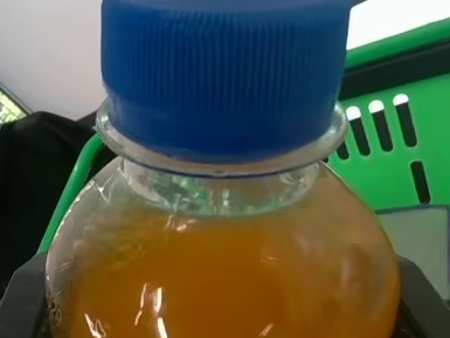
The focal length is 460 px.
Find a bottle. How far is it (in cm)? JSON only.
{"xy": [285, 323], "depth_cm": 6.2}
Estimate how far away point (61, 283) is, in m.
0.069
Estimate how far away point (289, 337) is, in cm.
6.2
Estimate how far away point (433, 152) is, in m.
0.305
